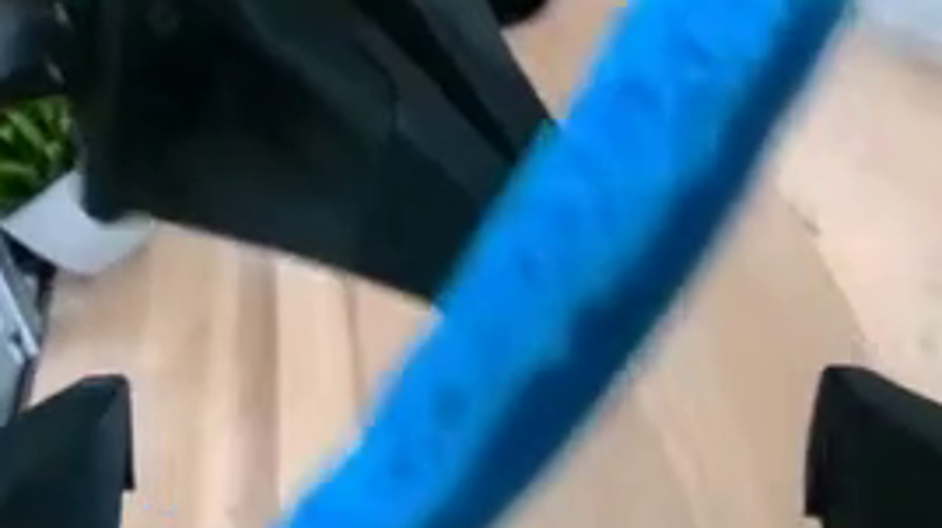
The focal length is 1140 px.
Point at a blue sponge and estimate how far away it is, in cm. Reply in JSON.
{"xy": [607, 218], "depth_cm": 9.7}
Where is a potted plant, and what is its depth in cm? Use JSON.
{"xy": [1, 152], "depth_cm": 62.9}
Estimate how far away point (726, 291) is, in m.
0.399
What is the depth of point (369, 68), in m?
0.155
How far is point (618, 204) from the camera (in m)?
0.097
